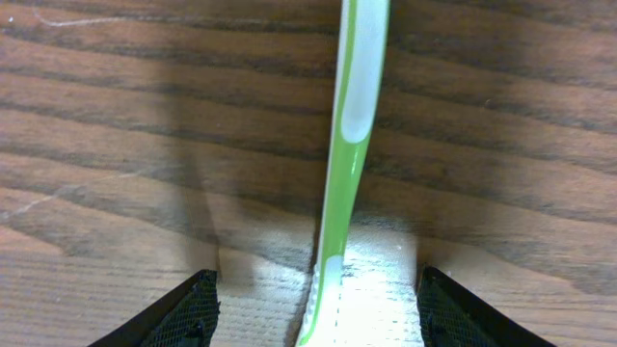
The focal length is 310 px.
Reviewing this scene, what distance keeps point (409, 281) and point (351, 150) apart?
1.96 inches

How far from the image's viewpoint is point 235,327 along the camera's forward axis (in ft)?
0.35

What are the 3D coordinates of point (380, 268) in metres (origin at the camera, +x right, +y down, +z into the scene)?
(0.021, 0.029, 0.096)

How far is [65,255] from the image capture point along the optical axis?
101 mm

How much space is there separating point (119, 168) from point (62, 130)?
1.8cm

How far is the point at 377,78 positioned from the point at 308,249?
0.05m

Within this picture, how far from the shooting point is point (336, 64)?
0.258ft

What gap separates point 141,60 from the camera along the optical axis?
8.1 cm

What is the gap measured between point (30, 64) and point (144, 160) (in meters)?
0.04

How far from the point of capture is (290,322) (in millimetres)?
104

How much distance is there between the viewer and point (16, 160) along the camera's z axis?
0.09 m

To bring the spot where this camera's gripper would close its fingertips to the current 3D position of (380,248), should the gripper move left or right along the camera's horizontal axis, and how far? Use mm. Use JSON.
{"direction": "right", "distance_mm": 22}

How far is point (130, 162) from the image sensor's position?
90 millimetres

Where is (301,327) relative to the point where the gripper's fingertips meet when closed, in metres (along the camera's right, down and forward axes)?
(-0.002, 0.018, 0.009)

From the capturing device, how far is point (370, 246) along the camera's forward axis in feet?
0.31

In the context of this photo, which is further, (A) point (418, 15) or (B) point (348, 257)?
(B) point (348, 257)

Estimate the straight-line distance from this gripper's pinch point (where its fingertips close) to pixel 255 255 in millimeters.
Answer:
18

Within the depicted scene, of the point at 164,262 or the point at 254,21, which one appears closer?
the point at 254,21

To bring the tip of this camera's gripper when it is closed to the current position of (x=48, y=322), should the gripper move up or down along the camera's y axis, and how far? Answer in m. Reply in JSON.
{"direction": "down", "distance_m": 0.019}

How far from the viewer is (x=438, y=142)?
0.274ft

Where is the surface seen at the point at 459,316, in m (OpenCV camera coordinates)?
(0.033, 0.031, 0.068)

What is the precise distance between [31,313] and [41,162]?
58 millimetres

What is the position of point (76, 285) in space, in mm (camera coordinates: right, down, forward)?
(-79, 38, 104)

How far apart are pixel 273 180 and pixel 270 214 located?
11 millimetres
